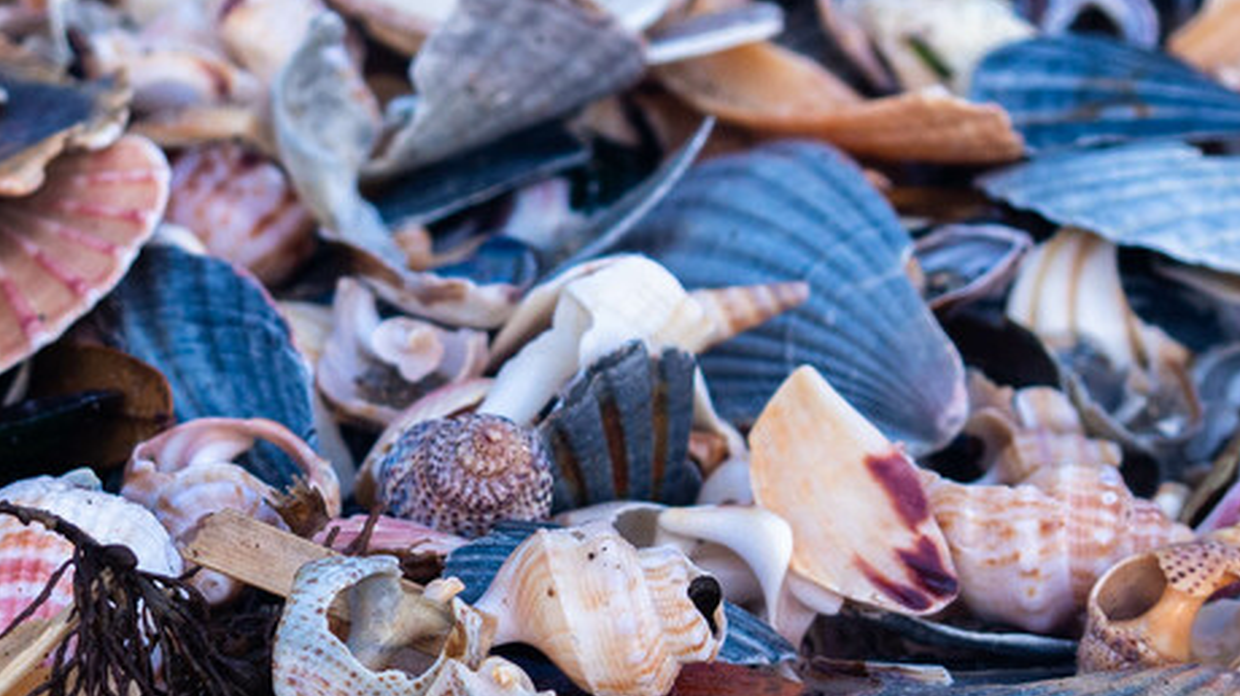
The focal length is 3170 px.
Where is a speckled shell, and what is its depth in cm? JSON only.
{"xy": [1044, 540], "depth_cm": 35.6}
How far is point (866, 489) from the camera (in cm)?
35.5
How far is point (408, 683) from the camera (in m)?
0.323
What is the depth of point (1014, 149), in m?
0.418
